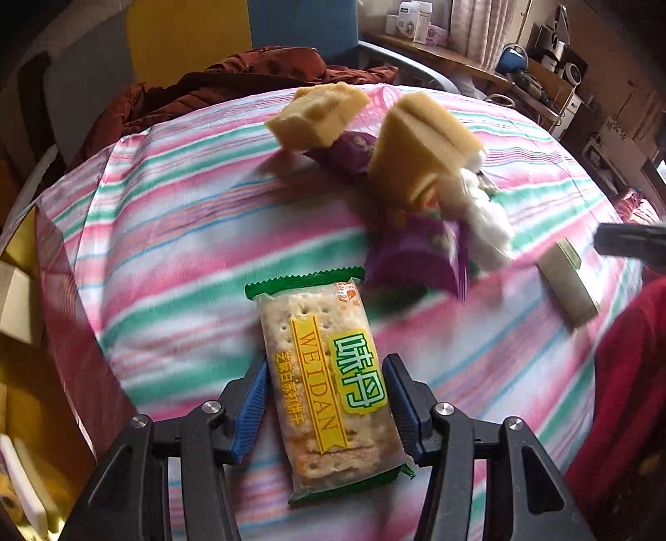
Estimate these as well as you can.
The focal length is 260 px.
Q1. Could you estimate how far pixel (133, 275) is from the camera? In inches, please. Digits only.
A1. 5.6

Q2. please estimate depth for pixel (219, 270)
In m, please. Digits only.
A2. 0.148

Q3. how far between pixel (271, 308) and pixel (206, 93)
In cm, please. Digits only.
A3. 44.1

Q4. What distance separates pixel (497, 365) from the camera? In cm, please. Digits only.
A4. 12.9

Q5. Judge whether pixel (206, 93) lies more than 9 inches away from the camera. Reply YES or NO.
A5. YES

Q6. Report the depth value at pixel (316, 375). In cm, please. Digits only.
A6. 10.4

